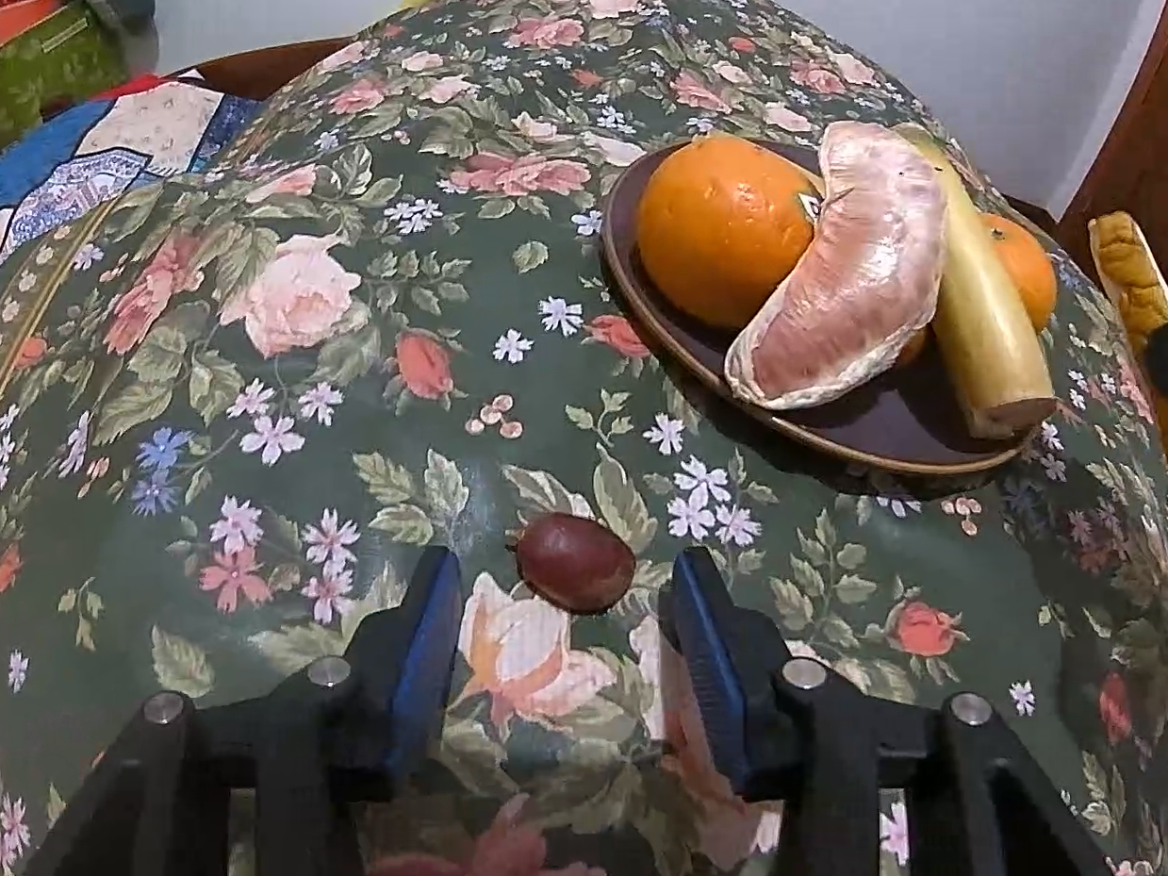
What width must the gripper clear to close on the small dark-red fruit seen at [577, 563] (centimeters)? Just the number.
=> 3
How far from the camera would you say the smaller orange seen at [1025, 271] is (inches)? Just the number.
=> 7
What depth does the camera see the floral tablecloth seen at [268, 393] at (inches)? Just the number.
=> 6
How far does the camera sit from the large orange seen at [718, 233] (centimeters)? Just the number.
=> 15
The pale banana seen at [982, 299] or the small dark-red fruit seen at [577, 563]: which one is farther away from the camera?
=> pale banana
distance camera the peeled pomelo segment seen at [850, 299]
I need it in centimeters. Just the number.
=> 14
